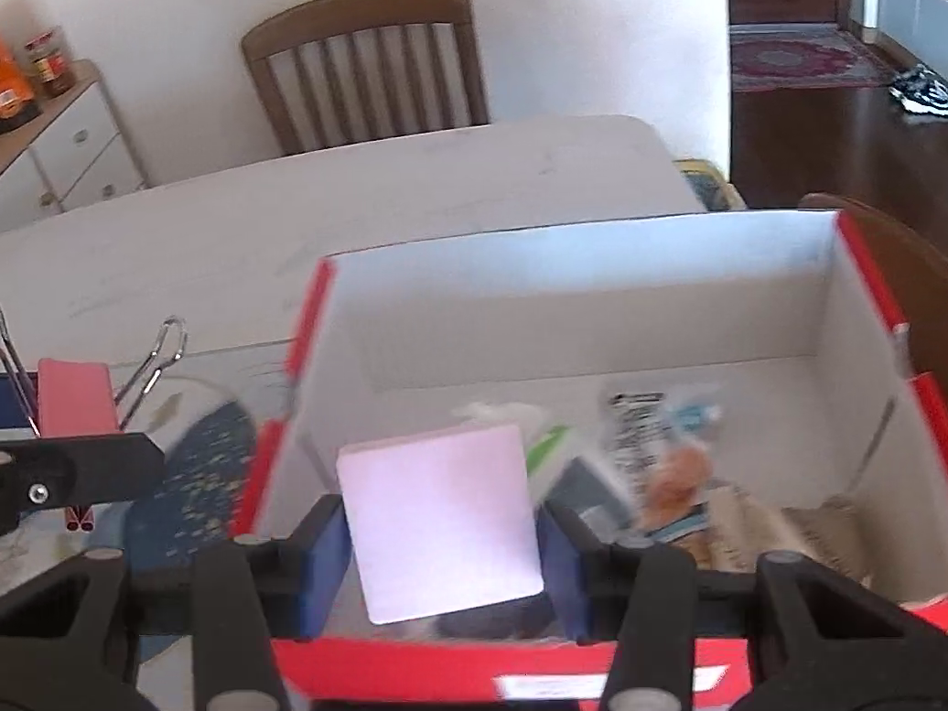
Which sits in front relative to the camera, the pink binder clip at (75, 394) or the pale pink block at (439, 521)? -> The pale pink block
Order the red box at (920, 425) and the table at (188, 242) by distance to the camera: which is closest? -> The red box
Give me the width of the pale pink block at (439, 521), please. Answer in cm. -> About 3.9 centimetres
